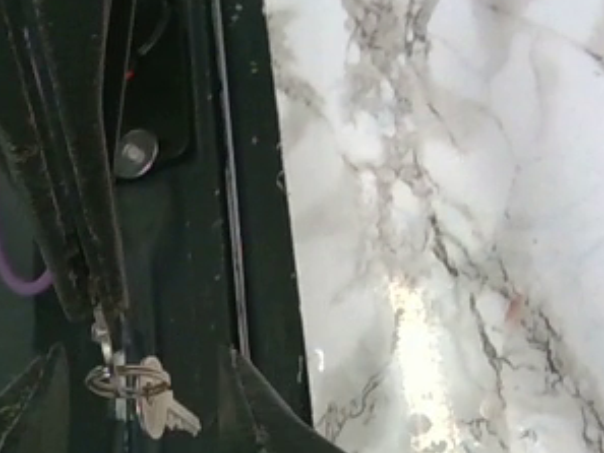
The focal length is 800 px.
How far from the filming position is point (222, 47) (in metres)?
0.452

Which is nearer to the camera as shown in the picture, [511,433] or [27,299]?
[511,433]

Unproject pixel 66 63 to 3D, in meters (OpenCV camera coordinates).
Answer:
(-0.037, -0.026, 0.123)

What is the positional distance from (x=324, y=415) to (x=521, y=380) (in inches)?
3.25

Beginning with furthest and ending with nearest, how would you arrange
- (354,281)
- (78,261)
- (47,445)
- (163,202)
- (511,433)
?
(163,202) → (354,281) → (511,433) → (78,261) → (47,445)

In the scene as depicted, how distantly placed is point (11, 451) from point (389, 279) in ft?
0.918

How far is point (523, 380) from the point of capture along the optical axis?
1.057 feet

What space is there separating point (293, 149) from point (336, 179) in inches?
1.21

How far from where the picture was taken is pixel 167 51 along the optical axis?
1.500 ft

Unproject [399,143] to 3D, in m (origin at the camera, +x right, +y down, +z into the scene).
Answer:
(0.043, -0.038, 0.382)

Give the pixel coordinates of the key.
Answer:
(149,389)

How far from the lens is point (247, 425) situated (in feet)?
0.349

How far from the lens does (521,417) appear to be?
1.043 feet

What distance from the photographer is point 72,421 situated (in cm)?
40.0

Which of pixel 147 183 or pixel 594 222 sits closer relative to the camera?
pixel 594 222

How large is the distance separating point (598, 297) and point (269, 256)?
146mm

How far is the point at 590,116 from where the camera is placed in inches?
13.73

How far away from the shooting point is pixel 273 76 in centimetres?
42.7
